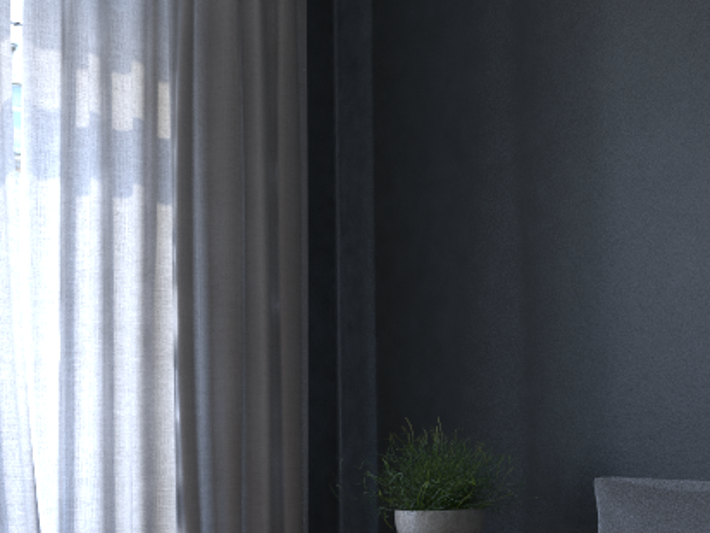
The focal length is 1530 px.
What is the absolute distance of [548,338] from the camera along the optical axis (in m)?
4.24

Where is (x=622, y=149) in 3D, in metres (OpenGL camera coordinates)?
(0.72, 0.31, -4.07)

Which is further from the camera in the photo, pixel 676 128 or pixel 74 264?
pixel 74 264

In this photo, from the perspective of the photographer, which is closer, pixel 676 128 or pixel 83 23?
pixel 676 128

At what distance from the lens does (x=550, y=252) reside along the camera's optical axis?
4.26m

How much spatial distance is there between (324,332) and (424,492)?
1276mm

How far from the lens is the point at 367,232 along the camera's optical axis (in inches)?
194

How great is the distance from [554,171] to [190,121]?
3.47ft

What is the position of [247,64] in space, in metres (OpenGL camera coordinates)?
(-0.32, 0.60, -4.67)

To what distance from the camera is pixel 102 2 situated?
4.38m

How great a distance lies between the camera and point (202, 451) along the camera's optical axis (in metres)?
4.40

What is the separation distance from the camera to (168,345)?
14.3 ft

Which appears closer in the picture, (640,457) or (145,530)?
(640,457)

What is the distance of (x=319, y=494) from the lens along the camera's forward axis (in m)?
4.89

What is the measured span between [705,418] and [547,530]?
0.65m

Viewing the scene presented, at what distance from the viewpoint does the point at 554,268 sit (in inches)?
167

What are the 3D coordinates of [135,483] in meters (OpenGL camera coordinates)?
(-0.61, -0.61, -4.30)

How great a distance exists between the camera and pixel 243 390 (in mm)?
4536

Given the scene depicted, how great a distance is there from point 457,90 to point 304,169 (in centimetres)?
55

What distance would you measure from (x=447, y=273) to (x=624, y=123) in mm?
798

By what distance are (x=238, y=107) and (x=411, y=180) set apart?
0.58m
